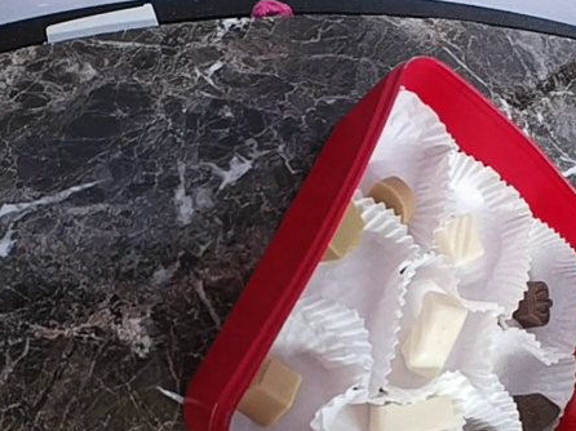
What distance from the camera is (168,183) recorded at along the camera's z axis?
0.183 m

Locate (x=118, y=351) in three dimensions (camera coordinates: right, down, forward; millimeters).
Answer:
(-65, 52, 156)

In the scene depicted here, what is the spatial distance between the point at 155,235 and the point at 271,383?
0.248ft

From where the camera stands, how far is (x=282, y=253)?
162 mm

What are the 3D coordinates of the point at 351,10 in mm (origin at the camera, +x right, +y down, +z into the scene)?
(43, -134, 269)

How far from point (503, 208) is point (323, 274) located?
11.5 cm

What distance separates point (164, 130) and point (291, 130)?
61 millimetres

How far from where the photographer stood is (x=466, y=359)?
0.190m

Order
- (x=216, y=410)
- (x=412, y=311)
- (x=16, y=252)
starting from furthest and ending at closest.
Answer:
(x=412, y=311), (x=16, y=252), (x=216, y=410)

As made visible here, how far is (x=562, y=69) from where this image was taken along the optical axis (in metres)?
0.350

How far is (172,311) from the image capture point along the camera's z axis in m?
0.169

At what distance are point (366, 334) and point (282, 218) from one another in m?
0.064

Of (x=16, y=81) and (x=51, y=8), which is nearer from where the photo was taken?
(x=16, y=81)

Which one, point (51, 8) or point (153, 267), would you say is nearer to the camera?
point (153, 267)

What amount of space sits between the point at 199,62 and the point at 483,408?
216mm

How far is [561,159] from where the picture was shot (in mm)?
302

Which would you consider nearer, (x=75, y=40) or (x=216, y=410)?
(x=216, y=410)

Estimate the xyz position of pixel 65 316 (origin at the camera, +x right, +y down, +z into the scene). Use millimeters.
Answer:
(-86, 38, 152)

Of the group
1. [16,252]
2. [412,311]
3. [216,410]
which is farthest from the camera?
[412,311]

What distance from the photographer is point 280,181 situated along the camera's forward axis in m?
0.203

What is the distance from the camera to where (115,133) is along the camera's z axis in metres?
0.181

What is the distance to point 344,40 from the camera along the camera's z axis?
246mm

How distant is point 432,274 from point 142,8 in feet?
0.668
